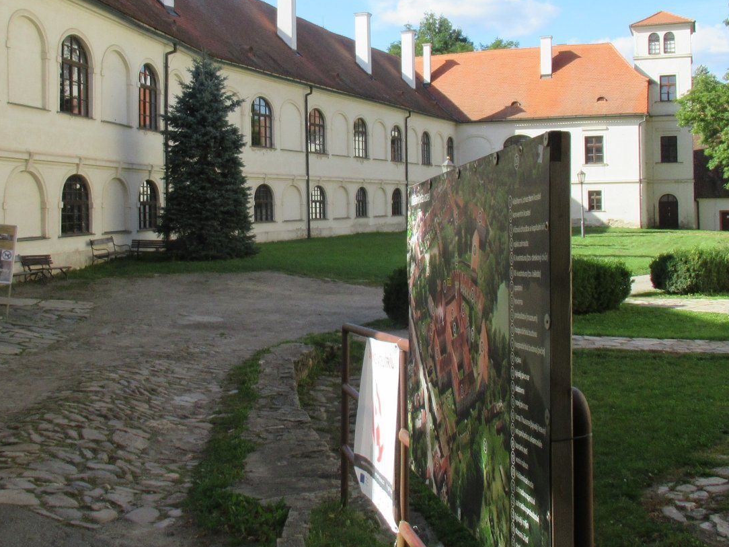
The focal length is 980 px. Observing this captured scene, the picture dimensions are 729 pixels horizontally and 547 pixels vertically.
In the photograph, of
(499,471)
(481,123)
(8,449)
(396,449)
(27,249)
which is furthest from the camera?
(481,123)

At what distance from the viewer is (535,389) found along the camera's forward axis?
2478 millimetres

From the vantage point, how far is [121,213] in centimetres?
2637

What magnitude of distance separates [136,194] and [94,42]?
182 inches

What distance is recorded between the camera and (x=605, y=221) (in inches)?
2208

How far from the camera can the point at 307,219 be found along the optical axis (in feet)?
130

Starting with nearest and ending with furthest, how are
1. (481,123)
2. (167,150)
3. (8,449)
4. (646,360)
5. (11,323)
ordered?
(8,449)
(646,360)
(11,323)
(167,150)
(481,123)

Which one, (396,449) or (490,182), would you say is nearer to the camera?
(490,182)

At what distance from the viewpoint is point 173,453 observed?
7.37 m

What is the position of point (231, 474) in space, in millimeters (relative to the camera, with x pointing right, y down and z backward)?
(-878, 1309, -6509)

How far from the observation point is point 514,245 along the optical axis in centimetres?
260

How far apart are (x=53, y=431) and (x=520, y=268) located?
600 centimetres

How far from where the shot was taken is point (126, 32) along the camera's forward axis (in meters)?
26.1

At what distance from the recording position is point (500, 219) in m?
2.77

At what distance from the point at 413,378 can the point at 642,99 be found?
54666 mm

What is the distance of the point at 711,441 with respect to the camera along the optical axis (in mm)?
7538

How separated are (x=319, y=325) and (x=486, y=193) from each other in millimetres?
12372

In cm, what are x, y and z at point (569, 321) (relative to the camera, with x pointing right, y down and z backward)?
(45, 10, -223)

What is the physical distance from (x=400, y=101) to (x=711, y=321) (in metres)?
36.3

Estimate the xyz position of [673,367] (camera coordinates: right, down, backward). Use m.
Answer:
(3.42, 1.01, -11.29)

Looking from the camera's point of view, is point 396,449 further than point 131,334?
No

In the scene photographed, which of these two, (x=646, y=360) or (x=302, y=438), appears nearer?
(x=302, y=438)

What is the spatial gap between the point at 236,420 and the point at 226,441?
0.81 m
